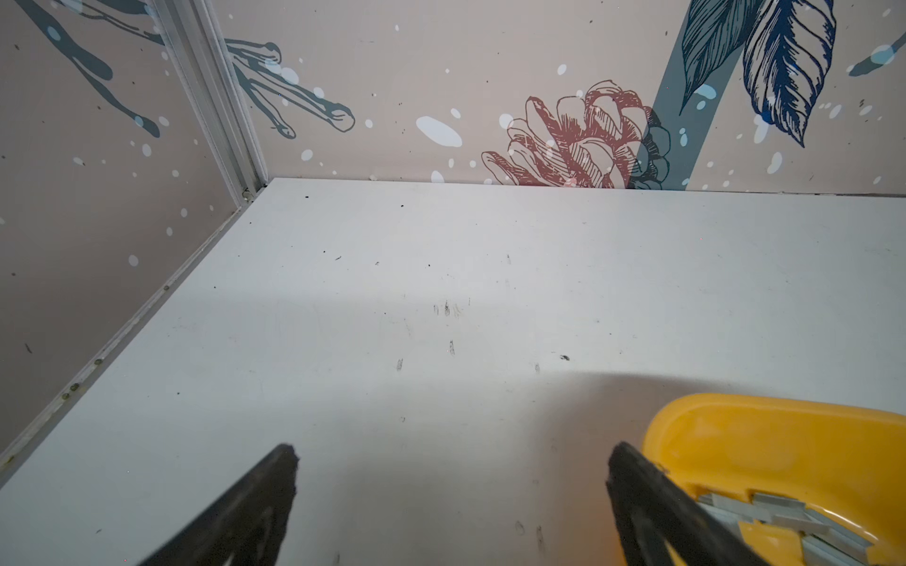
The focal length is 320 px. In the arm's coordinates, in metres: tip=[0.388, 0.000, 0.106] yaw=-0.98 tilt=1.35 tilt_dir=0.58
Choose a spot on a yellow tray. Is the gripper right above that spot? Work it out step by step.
Yellow tray: pixel (731, 445)
Where the gripper would land: (444, 549)
Gap right in the picture ≈ 0.148 m
Gap up in the picture ≈ 0.033 m
Picture right, in the arm's axes = (cos(yaw), sin(yaw)) = (cos(-0.98), sin(-0.98)) = (0.557, -0.830)
Picture up, in the arm's axes = (-sin(yaw), cos(yaw)) = (0.830, 0.557)
Move = gap right × picture right + gap up × picture up = 0.148 × (0.557, -0.830) + 0.033 × (0.830, 0.557) = (0.110, -0.104) m
Target = tip + move = (0.388, 0.000) + (0.110, -0.104) = (0.498, -0.104) m
Length of the move = √(0.110² + (-0.104)²) = 0.151 m
Lined up (within 0.02 m)? 0.151 ≥ 0.02, so no
